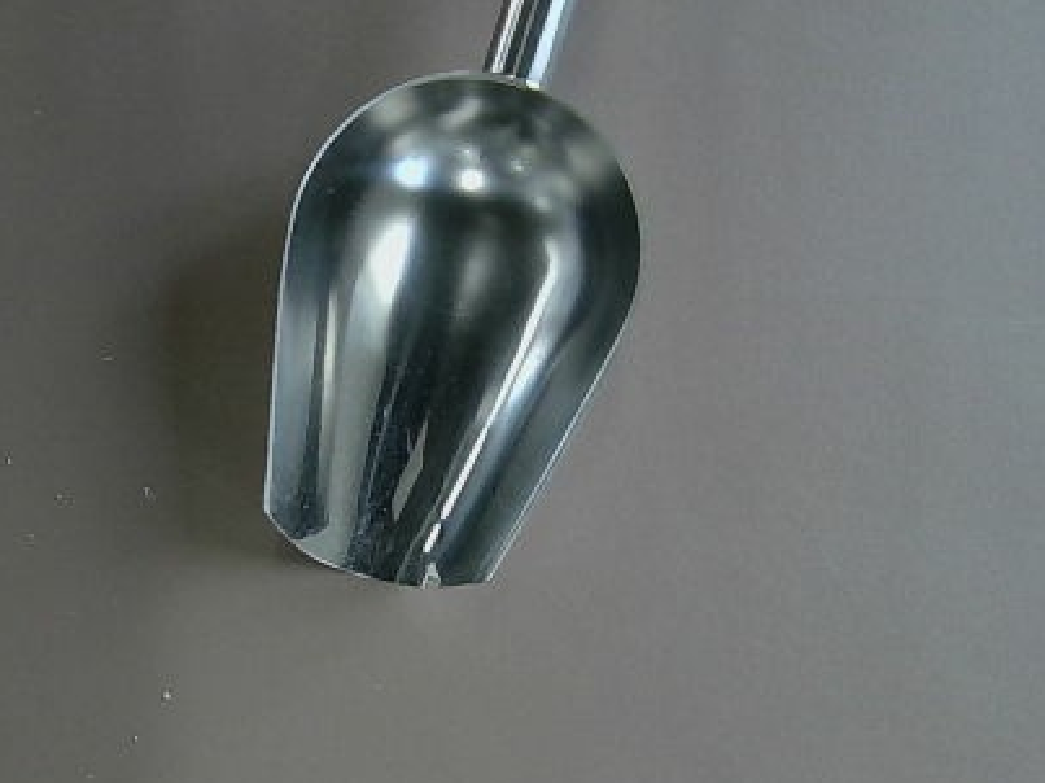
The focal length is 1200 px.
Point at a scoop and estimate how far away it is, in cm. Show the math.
Location: (449, 385)
Endpoints: (293, 207), (639, 237)
Size in the image = √((639 - 293)² + (237 - 207)²) = 347 px
True size ≈ 9.6 cm
Depth = focal length · true size / size in the image = 1200 · 9.6 / 347 = 33.2 cm
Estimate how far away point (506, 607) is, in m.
0.38
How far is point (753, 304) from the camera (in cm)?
37.1
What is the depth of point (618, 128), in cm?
36.9
